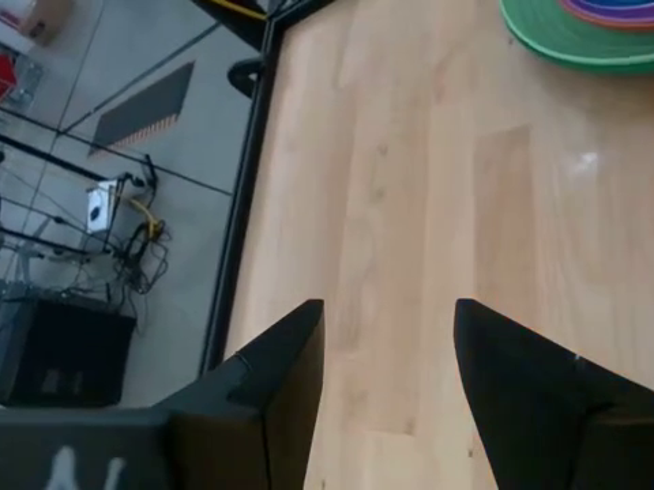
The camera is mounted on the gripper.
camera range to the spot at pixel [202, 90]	113 inches
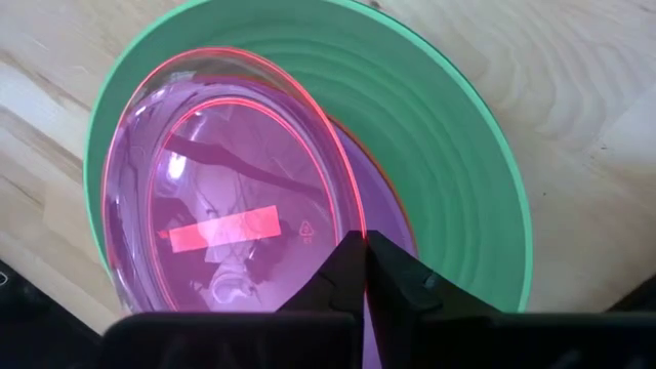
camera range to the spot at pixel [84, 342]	14 inches
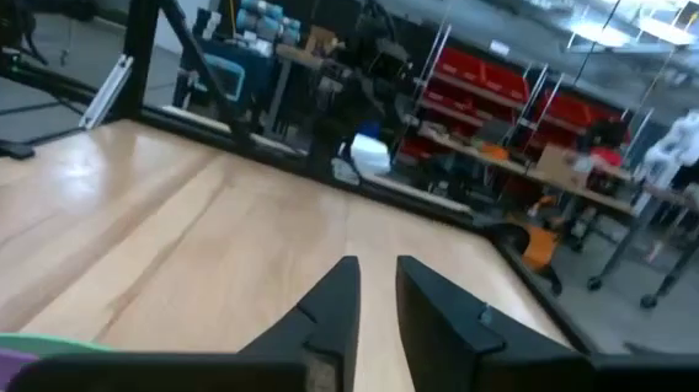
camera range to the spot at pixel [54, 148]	20 inches
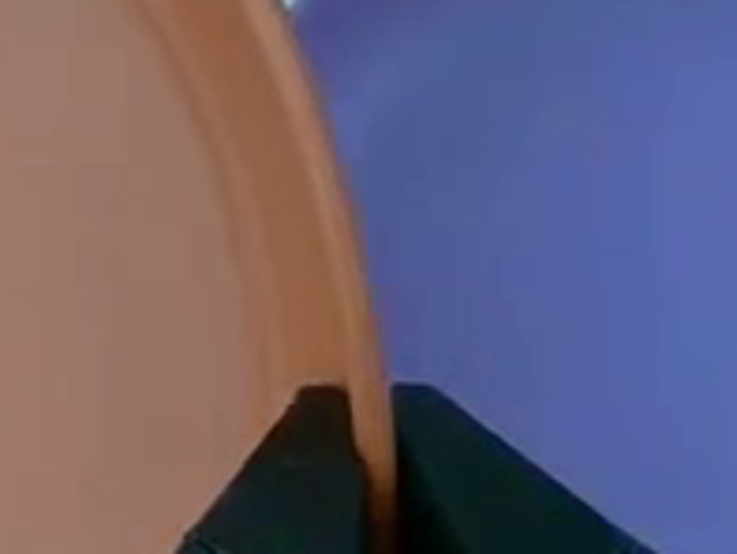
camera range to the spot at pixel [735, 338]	9 inches
